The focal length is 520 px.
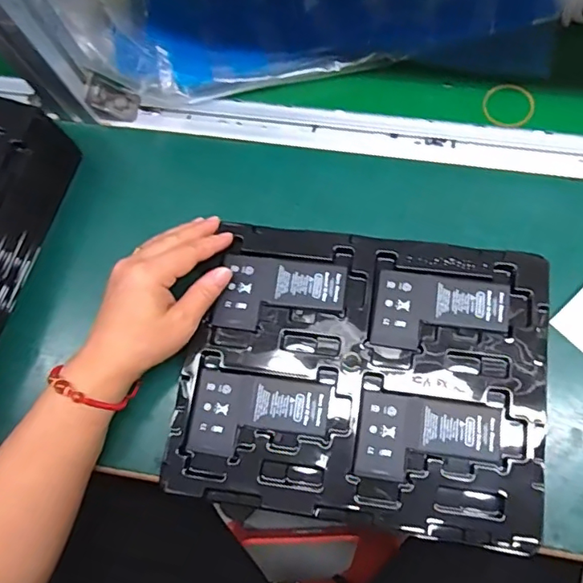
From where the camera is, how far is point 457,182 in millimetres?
459

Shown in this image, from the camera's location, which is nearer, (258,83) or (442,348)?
(442,348)

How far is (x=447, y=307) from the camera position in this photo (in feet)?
1.345

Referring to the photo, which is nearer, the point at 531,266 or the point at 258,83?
the point at 531,266

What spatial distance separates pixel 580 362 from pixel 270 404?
243mm

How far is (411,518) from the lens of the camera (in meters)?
0.370

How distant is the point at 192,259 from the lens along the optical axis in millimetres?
410

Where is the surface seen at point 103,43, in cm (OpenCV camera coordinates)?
(-16.7, -22.0, 47.4)

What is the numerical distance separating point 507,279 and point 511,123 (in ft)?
0.513

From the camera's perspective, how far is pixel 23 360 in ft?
1.583

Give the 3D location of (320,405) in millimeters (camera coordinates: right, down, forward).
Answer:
(23, 88, 402)

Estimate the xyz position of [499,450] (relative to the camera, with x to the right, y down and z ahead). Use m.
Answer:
(0.151, 0.116, 0.376)

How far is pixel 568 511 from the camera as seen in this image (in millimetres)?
371

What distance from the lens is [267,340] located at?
0.419 m

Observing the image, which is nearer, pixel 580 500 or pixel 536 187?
pixel 580 500

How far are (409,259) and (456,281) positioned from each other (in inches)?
1.60

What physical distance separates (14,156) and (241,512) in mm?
884

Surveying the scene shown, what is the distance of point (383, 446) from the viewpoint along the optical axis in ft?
1.275

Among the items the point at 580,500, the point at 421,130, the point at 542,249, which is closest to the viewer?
the point at 580,500

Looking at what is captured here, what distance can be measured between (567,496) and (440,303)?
16.7 centimetres

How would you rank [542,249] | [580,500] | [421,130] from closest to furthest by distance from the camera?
[580,500] < [542,249] < [421,130]

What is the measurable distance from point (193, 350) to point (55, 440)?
0.115 metres

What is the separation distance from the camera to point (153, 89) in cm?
47.6
